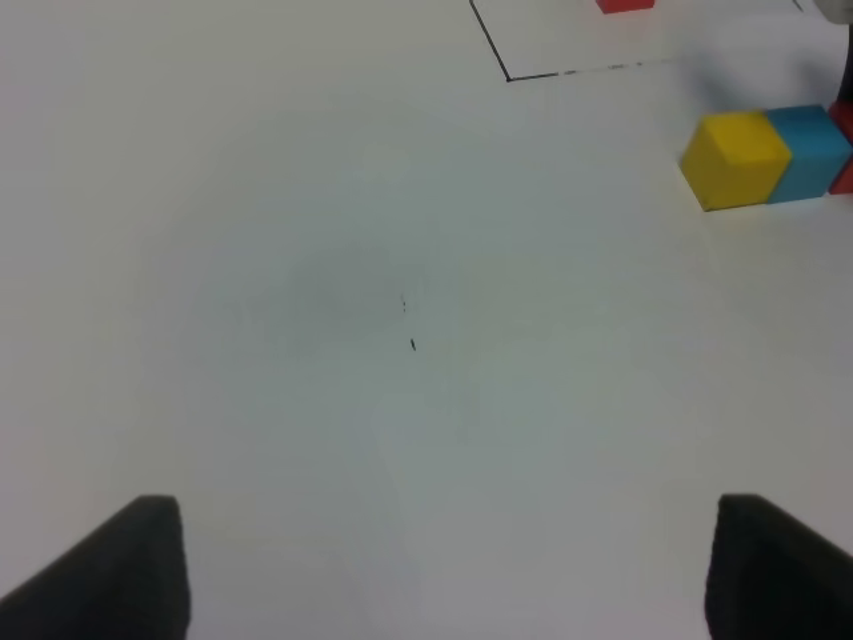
1. How far sideways must you move the gripper to be aligned with the yellow block seen at 736,159? (Unit: centimeters) Digits only. Positive means left.
-16.3
2. Is the cyan-blue block seen at 821,150 inside 30 cm of the manipulator's finger tips?
no
3. Teleop check — nudging the hand 70 cm forward, would it still be short of the yellow block seen at 736,159?
no
